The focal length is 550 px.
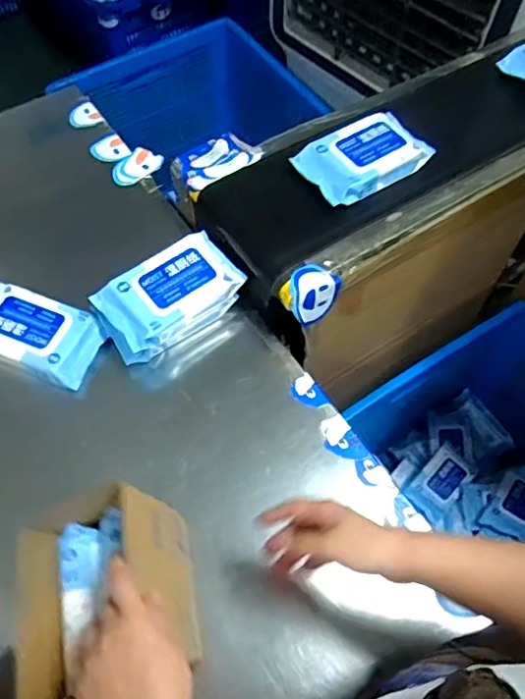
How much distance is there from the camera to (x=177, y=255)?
2.460ft

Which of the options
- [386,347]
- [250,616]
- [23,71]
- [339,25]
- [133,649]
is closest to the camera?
[133,649]

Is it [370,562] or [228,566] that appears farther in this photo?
[228,566]

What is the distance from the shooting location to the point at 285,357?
76.9 centimetres

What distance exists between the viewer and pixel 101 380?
29.64 inches

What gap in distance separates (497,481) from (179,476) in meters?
0.901

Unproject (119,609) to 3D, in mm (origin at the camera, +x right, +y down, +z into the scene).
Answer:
(-116, 210, 446)

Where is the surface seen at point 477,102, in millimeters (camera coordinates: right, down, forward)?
(355, -409, 912)

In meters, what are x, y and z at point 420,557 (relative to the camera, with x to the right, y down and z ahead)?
(0.125, 0.165, 0.438)

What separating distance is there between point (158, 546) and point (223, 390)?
250mm

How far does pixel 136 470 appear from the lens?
694mm

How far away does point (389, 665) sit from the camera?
0.579 m

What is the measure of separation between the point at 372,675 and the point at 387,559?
220mm

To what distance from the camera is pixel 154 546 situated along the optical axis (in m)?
0.539

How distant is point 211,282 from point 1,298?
296 millimetres

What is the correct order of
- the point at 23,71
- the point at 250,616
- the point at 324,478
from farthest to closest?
the point at 23,71 → the point at 324,478 → the point at 250,616

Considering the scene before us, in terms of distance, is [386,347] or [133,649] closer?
[133,649]

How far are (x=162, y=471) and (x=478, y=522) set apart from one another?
33.03 inches

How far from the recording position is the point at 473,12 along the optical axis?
1071 millimetres

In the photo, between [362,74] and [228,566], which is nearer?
[228,566]

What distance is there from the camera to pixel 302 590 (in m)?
0.631

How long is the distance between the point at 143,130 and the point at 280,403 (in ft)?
3.771

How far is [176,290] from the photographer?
72.3 centimetres
